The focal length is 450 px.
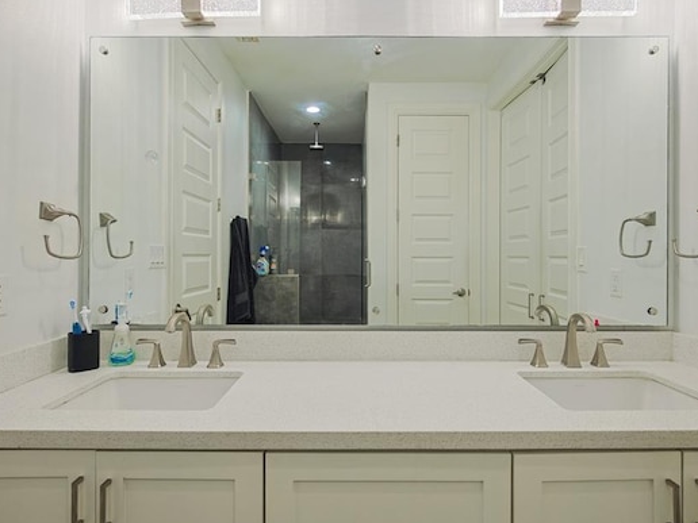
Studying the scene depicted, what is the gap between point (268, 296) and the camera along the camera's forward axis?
5.30 feet

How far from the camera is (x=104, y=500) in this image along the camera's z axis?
100 centimetres

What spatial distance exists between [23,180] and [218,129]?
0.60 meters

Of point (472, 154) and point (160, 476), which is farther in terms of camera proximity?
point (472, 154)

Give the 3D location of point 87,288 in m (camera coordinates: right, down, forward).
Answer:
(-0.89, 0.09, 1.61)

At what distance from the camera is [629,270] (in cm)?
150

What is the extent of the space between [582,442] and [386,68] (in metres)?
1.31

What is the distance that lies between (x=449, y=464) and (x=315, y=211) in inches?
37.4

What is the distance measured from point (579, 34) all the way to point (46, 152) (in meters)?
1.80

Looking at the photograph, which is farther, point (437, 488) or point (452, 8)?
point (452, 8)

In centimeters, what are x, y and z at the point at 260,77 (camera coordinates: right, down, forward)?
(-32, -67, 163)

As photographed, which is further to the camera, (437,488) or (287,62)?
(287,62)

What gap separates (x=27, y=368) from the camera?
52.8 inches

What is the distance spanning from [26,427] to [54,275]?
60 centimetres

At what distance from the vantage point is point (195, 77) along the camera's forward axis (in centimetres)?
162

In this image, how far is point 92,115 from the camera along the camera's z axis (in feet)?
5.29

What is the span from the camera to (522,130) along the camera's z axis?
1551 millimetres

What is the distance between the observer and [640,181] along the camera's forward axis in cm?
149

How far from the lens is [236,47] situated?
1.60m

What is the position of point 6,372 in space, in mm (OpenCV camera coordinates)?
(-902, 292, 1264)

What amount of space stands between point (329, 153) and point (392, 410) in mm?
941

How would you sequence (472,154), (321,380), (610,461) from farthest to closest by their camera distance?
(472,154) > (321,380) > (610,461)

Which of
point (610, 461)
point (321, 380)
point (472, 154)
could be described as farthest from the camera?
point (472, 154)
